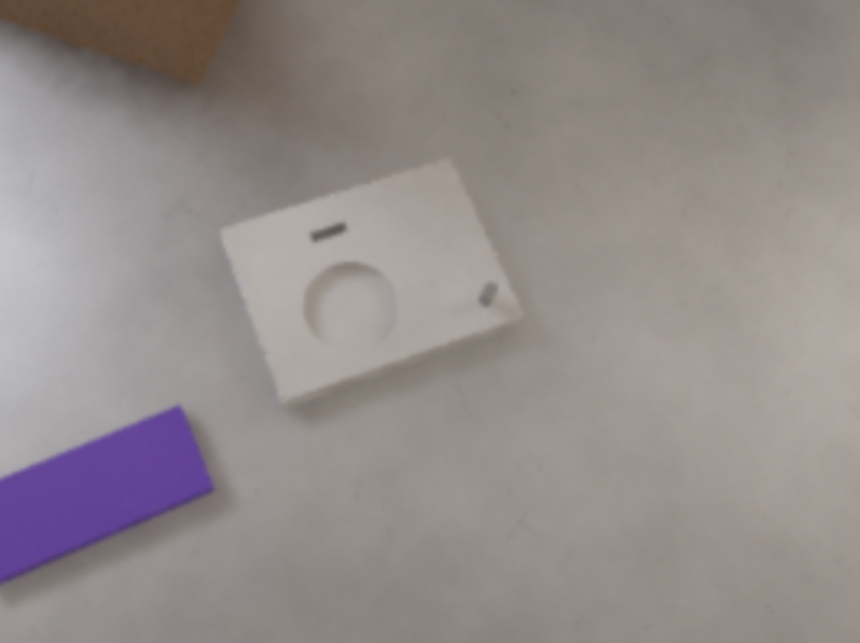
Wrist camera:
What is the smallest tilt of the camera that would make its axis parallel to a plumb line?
~21°

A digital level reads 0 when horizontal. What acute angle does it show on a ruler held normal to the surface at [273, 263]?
~90°

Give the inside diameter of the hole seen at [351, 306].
~3.3 centimeters

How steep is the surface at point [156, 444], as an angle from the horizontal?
~0°

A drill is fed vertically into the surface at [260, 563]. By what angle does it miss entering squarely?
~0°

